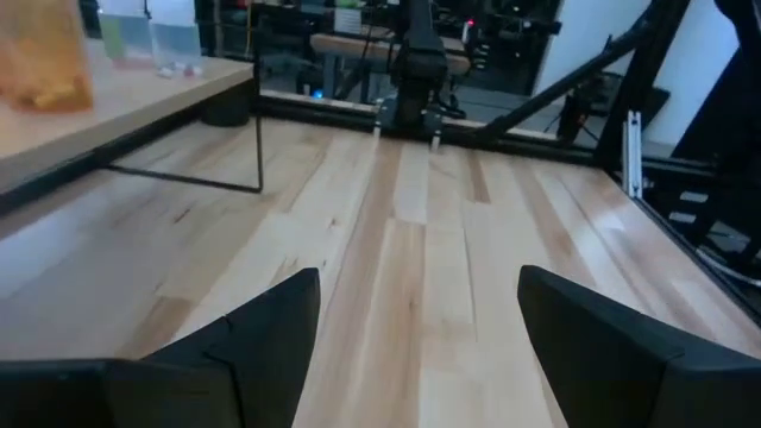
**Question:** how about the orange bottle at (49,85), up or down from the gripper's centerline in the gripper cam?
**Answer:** up

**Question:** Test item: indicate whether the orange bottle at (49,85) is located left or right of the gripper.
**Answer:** left

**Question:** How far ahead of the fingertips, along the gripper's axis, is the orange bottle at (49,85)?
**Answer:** 4.8 inches

